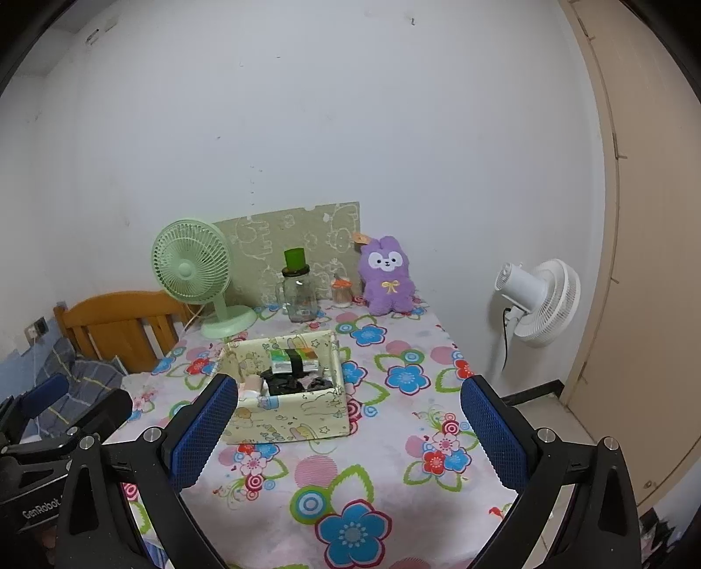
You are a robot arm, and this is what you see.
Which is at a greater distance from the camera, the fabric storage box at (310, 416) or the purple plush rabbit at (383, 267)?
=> The purple plush rabbit is farther.
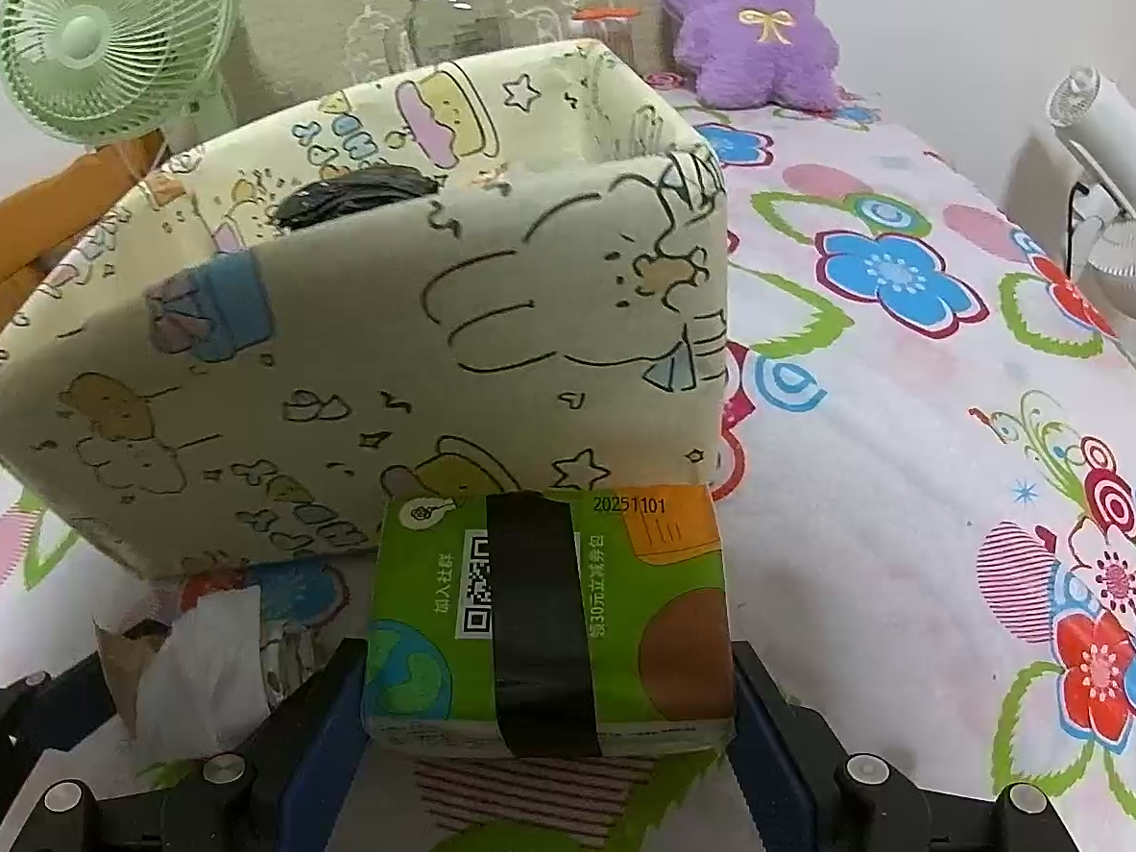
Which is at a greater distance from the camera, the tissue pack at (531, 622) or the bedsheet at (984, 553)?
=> The bedsheet is farther.
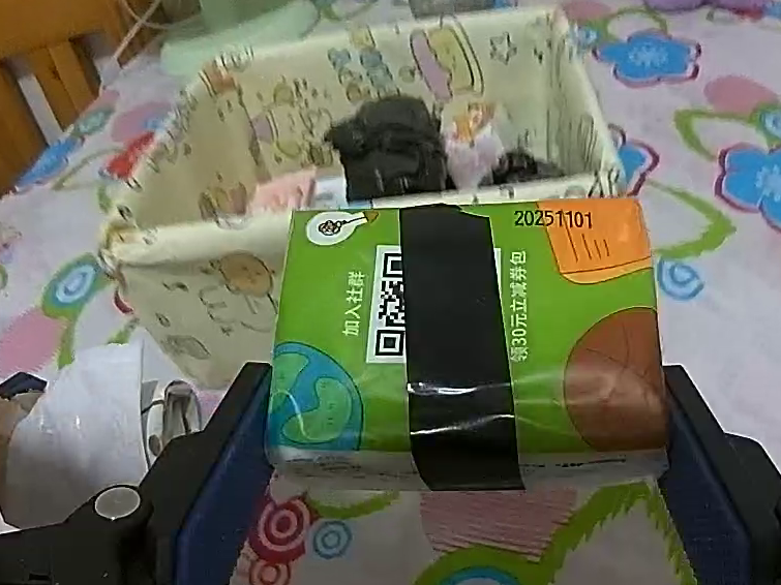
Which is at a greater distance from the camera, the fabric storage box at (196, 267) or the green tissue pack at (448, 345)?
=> The fabric storage box is farther.
